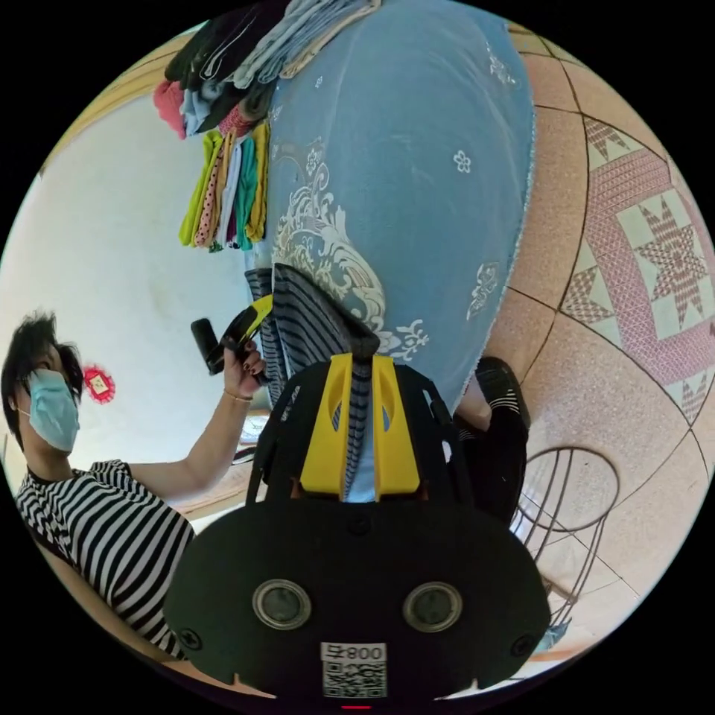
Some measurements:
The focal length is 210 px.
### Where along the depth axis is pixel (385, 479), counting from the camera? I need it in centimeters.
Approximately 6.1 centimeters.

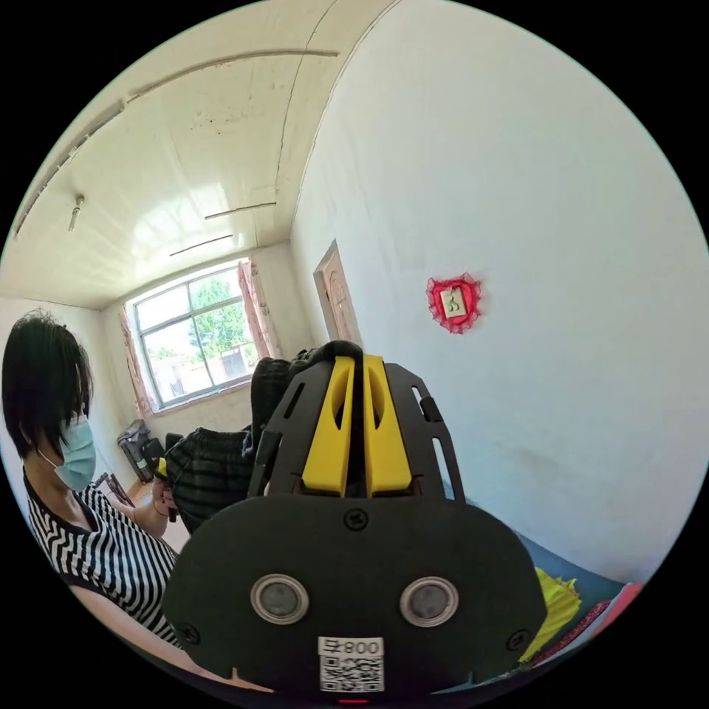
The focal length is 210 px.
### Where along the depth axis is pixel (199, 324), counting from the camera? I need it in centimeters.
Approximately 332.0 centimeters.

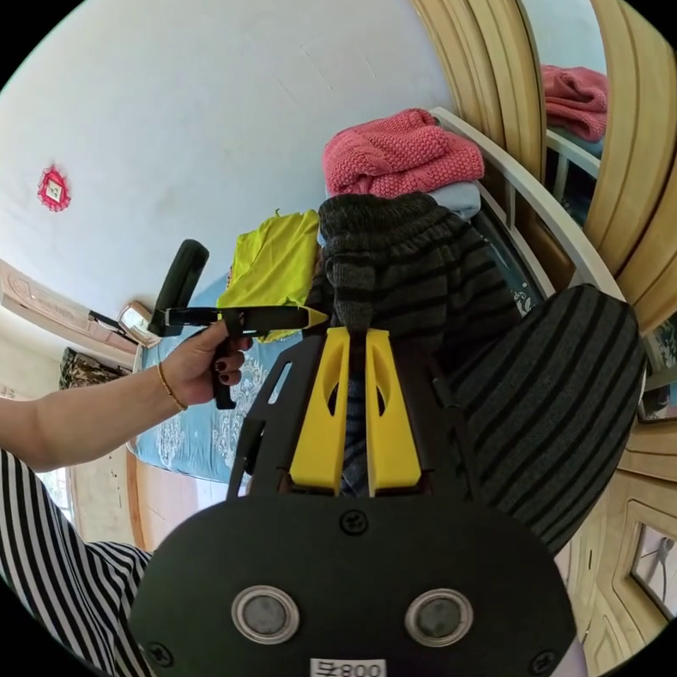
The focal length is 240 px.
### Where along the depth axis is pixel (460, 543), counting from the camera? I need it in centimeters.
Approximately 3.7 centimeters.

